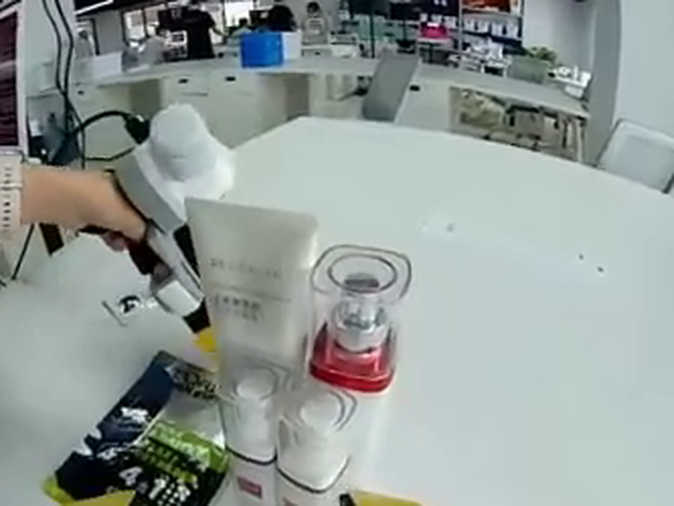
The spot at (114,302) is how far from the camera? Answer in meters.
It's about 0.404 meters away.
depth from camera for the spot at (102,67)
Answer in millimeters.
Looks like 2999 millimeters.
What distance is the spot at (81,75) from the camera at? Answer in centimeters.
Somewhere near 297.4 centimeters.
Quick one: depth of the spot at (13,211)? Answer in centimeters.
That's 22.1 centimeters.
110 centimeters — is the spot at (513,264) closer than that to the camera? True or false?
true
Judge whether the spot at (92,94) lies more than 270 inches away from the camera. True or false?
false
